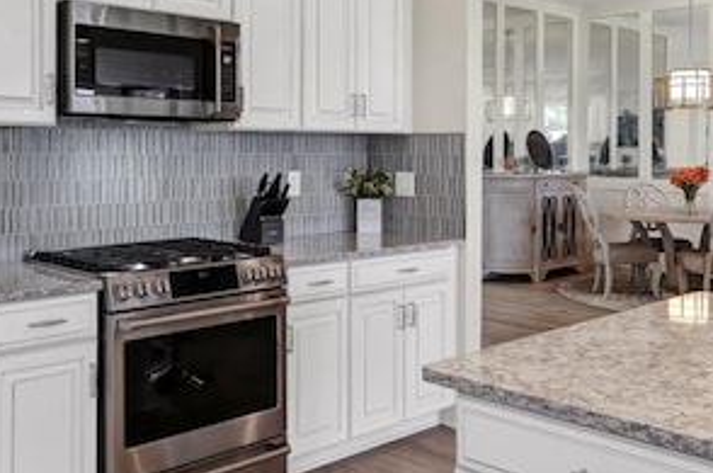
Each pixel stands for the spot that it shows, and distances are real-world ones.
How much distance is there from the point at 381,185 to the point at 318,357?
1.01m

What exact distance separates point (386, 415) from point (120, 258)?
4.60 feet

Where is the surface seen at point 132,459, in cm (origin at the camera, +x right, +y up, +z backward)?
(-71, -70, -279)

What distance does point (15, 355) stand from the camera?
8.30 feet

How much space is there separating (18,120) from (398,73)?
1.86 m

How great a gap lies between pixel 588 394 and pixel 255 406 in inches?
73.1

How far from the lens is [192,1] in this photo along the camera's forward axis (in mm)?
3165

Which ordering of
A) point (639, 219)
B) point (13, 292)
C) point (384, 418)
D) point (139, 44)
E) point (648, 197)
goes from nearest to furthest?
1. point (13, 292)
2. point (139, 44)
3. point (384, 418)
4. point (639, 219)
5. point (648, 197)

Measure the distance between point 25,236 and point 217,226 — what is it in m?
0.87

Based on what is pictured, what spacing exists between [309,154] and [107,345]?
1.67 metres

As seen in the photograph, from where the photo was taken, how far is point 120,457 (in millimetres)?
2760

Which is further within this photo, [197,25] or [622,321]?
[197,25]

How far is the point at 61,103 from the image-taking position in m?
2.84

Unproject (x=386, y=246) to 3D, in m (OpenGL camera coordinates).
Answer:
(0.13, -0.03, -3.69)

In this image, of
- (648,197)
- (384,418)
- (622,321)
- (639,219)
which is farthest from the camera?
(648,197)

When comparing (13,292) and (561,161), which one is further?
(561,161)

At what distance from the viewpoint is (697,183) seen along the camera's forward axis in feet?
23.9

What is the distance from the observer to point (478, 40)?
158 inches

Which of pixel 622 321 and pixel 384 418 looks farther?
pixel 384 418

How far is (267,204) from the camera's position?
3.70 meters

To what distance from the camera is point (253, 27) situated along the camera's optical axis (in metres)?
3.43

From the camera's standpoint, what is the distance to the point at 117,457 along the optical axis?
2756 mm

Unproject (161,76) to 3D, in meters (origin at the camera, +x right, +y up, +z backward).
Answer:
(-0.70, 0.58, -3.06)
